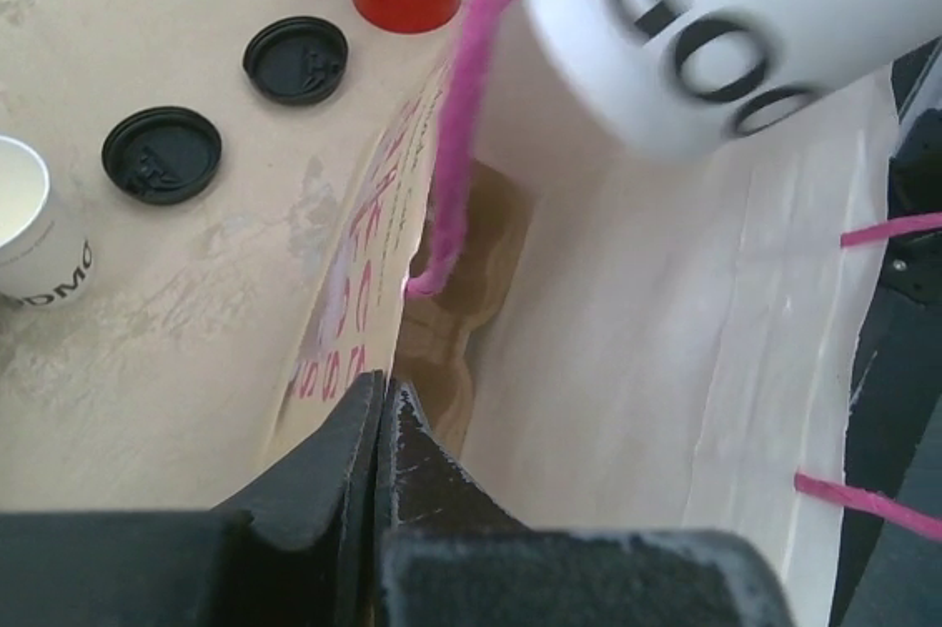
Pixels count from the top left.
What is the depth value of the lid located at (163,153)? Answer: Approx. 52.6 centimeters
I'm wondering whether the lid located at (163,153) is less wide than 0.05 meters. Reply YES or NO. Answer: NO
